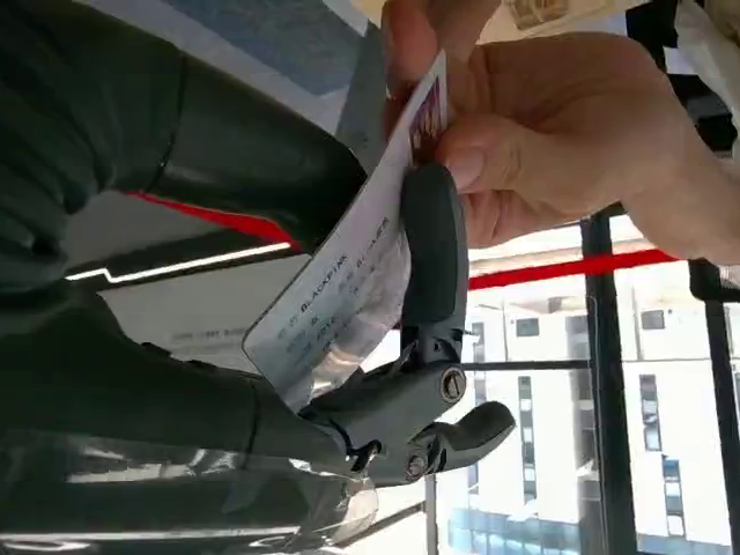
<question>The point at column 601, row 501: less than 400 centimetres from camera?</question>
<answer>yes</answer>
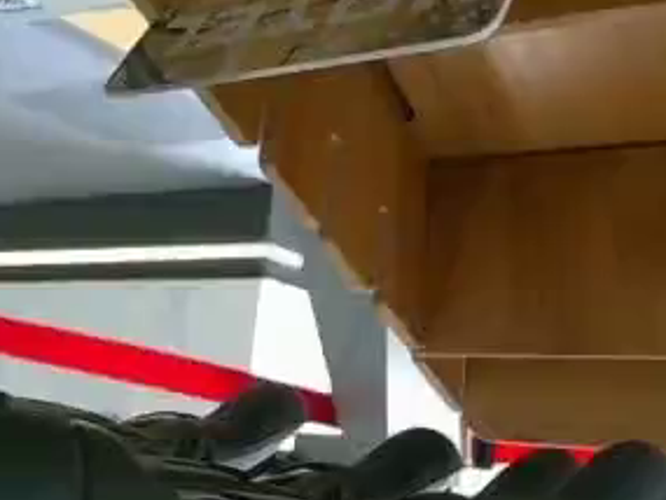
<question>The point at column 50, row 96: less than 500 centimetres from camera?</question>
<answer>yes</answer>
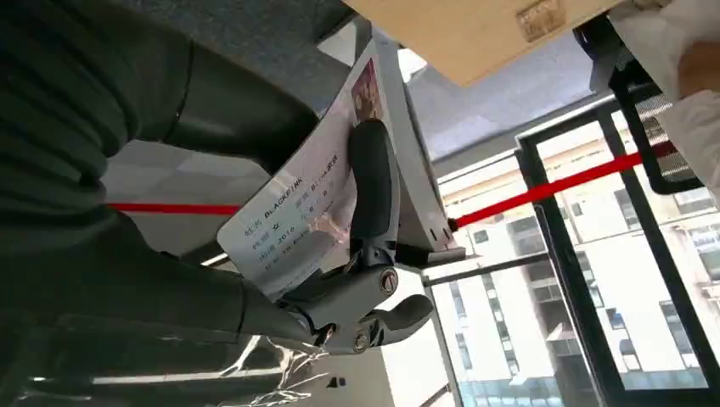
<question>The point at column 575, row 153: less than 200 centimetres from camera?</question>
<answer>no</answer>
